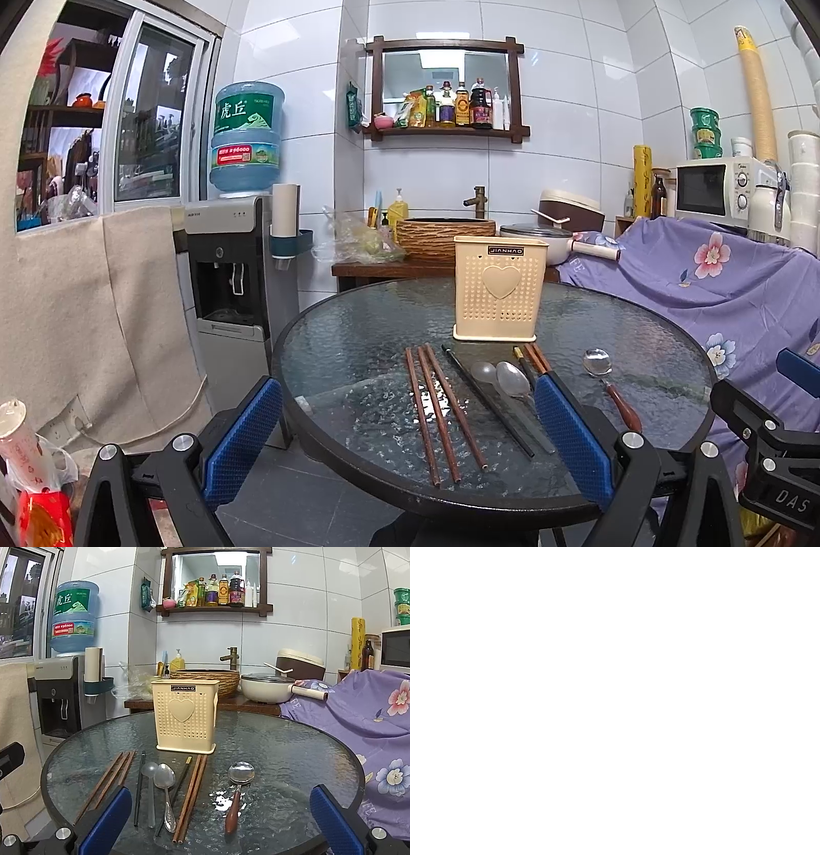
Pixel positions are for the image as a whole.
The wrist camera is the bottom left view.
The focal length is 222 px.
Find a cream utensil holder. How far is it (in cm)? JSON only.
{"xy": [186, 714], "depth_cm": 46.9}
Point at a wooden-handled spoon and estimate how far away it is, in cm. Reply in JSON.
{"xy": [239, 781], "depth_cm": 36.6}
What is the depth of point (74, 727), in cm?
93.2
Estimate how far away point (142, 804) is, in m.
0.30
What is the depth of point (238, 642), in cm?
140.2
